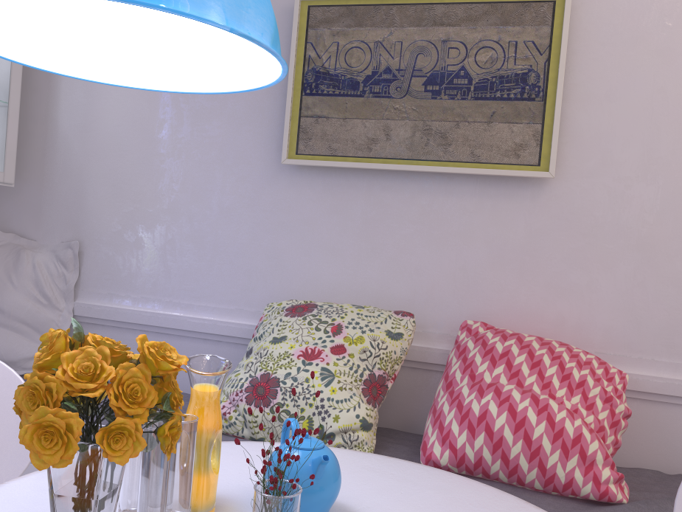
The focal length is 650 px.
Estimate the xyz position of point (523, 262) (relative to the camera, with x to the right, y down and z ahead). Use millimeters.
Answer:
(630, 22, 2273)

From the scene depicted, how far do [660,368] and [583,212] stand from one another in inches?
22.2

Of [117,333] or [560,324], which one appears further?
[117,333]

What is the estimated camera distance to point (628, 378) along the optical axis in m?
2.03

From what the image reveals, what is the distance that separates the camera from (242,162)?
8.39 ft

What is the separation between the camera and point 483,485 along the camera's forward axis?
1400 mm

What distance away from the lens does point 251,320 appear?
2.54 metres

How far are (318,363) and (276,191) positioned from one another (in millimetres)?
780

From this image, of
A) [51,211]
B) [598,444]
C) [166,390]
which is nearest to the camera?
[166,390]

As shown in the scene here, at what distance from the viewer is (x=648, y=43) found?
2172 mm

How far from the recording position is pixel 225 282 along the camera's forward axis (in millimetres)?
2575

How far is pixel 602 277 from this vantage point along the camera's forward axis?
220 cm

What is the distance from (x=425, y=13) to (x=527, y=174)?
0.67m

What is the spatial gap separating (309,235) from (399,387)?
0.66m

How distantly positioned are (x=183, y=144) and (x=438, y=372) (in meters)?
1.34

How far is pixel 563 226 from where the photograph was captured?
7.34ft

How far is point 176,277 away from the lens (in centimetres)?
263

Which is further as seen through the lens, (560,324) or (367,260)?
(367,260)

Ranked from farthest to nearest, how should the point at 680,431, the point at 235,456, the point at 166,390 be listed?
the point at 680,431, the point at 235,456, the point at 166,390

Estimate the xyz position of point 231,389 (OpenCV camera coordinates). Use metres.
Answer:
(-0.35, 0.43, 2.07)

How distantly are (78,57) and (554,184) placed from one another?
1.57 meters

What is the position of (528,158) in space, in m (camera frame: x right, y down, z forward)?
(0.63, -0.33, 2.21)

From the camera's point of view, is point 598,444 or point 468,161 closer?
point 598,444
